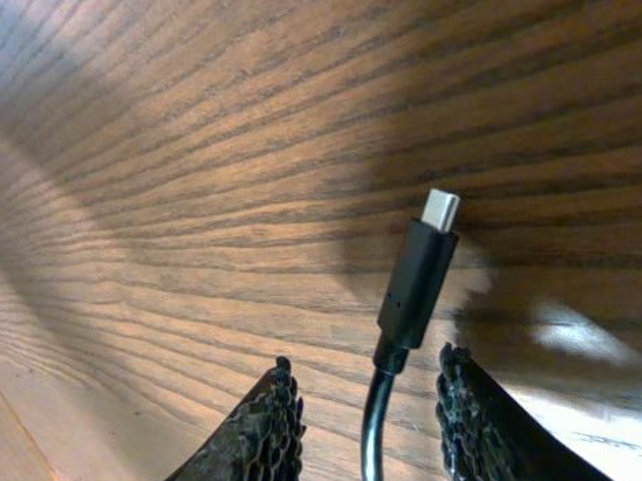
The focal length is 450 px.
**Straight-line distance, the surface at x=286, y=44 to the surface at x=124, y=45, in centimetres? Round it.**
6cm

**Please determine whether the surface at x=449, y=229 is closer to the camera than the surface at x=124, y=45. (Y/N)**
Y

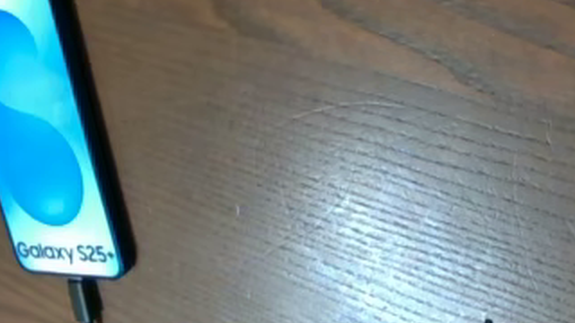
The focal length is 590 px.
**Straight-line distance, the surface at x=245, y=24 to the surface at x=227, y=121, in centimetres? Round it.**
4cm

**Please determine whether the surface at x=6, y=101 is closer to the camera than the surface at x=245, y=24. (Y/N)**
N

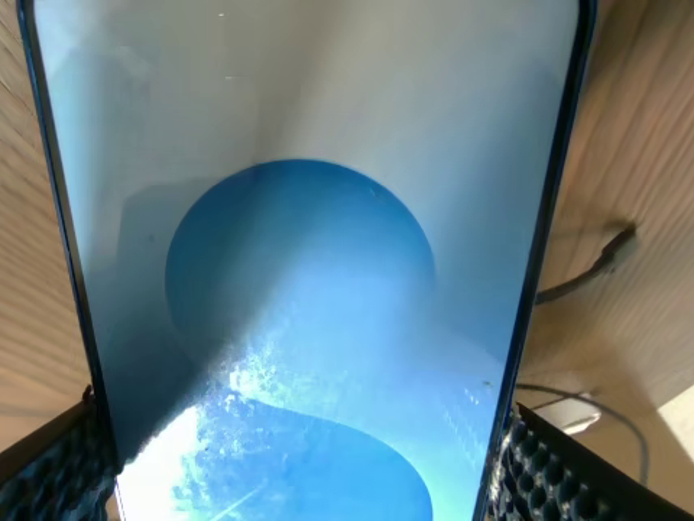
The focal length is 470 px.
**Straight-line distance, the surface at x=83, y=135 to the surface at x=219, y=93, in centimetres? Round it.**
2cm

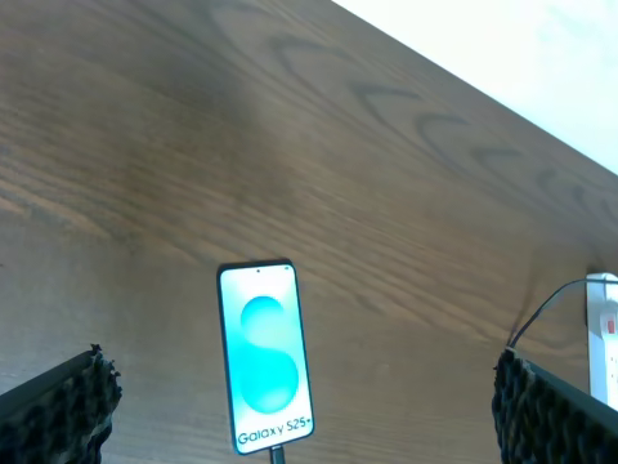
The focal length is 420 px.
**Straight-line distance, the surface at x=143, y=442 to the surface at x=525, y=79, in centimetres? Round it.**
62cm

